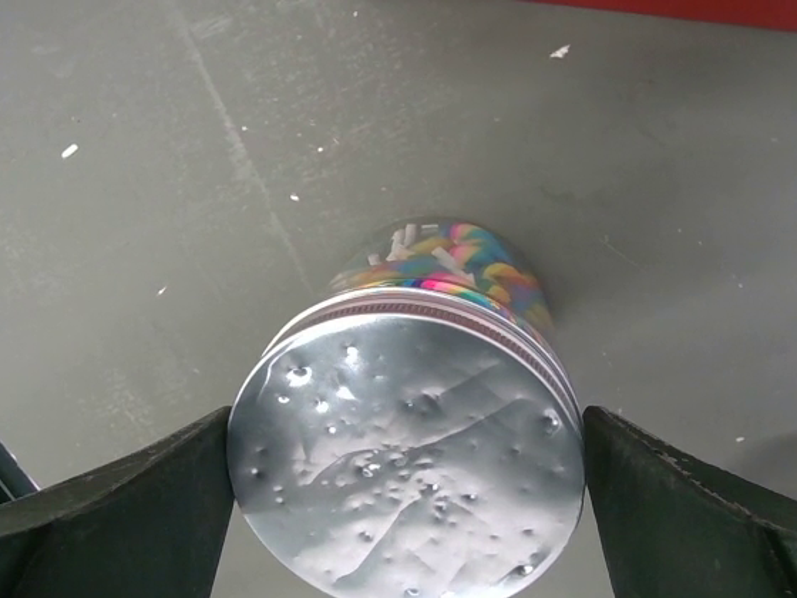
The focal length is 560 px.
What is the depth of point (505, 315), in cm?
12.6
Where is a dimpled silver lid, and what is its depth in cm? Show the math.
Location: (406, 463)
Edges: (229, 464), (581, 464)
Apparent size = 581 − 229 = 352 px
Physical size ≈ 8.1 cm
Depth = focal length × physical size / apparent size = 560 × 8.1 / 352 = 12.9 cm
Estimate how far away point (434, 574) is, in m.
0.138
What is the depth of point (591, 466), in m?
0.129
